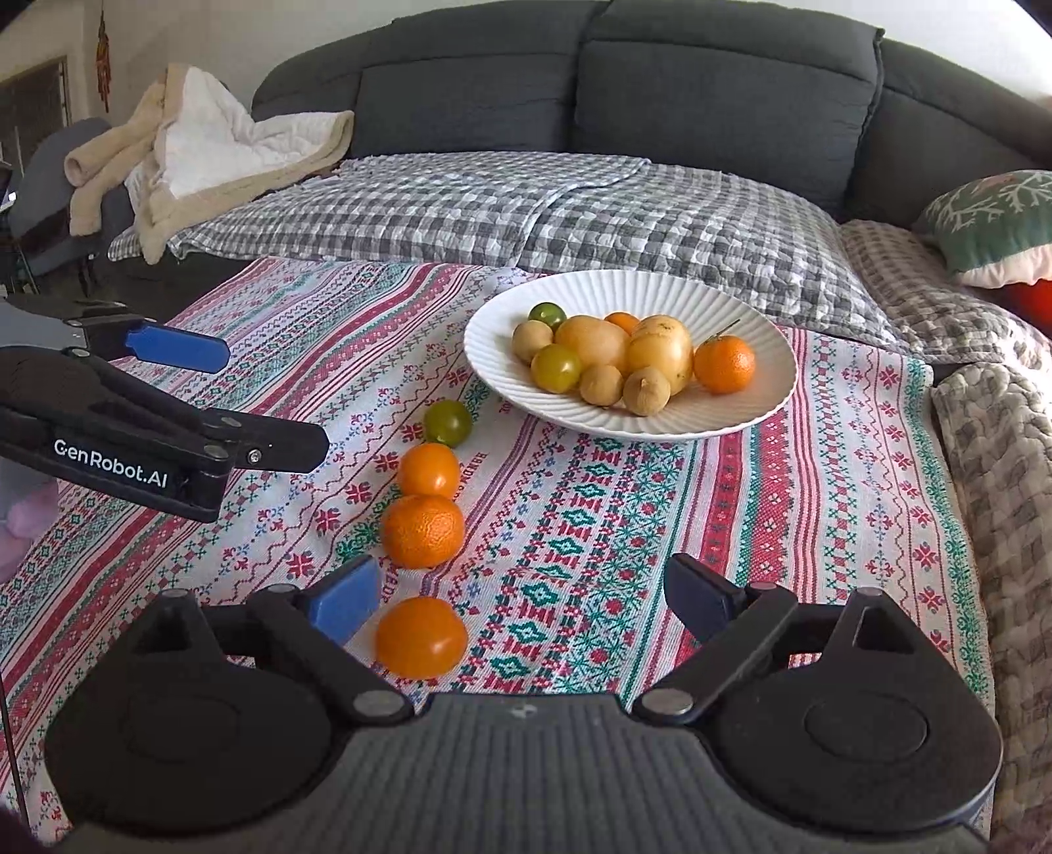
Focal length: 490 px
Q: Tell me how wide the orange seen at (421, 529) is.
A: 3.7cm
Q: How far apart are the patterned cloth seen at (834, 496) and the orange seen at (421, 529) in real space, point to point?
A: 21.1cm
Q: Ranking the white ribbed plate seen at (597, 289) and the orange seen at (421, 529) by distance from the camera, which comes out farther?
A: the white ribbed plate
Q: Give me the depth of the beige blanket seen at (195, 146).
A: 88.5cm
